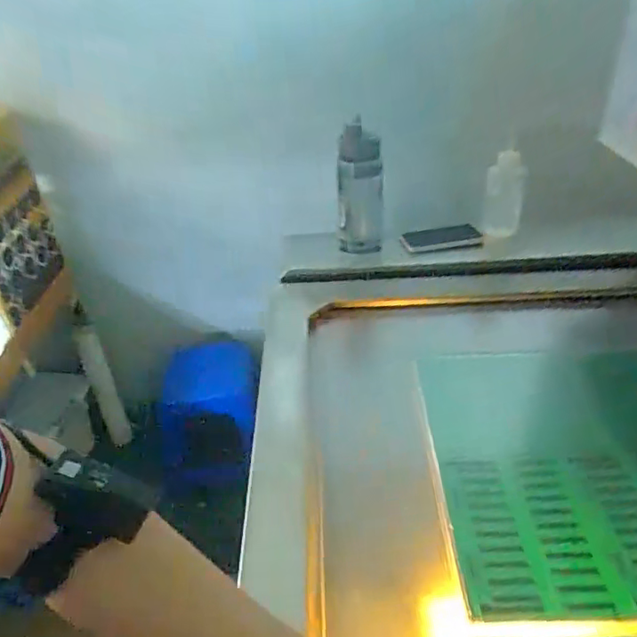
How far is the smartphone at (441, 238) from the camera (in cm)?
107.0
